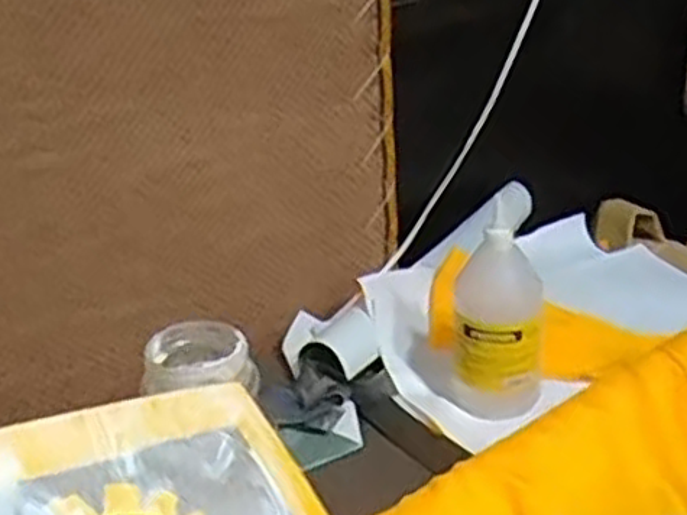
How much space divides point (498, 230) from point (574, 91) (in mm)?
704

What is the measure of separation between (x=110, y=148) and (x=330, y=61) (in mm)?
231

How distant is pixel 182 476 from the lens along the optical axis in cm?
28.7

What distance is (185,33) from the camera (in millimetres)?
807

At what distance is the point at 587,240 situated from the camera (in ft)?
3.548

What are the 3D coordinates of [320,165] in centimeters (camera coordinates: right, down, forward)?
(-2.3, -9.1, 92.5)

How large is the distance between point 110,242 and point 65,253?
0.131 feet

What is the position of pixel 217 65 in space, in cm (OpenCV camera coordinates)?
(-11.2, -17.1, 83.2)

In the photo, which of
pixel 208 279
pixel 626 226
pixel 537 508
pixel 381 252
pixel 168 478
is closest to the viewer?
pixel 168 478

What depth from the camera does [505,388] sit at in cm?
81.5

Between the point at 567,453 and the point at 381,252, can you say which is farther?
the point at 381,252

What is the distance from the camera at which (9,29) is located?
0.718 meters

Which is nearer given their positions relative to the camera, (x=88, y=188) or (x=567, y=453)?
(x=567, y=453)

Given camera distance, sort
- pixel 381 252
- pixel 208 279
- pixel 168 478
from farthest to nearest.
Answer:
pixel 381 252, pixel 208 279, pixel 168 478

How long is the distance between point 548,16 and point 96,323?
814 mm

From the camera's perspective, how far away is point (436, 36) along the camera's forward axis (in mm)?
1333

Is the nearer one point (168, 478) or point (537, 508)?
point (168, 478)

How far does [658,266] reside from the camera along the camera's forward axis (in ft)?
3.458

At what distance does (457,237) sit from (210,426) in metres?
0.701

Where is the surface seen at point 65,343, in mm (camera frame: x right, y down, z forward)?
(-245, 76, 825)

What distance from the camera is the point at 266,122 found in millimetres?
876

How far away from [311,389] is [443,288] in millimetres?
205

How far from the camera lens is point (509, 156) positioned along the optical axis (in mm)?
1364
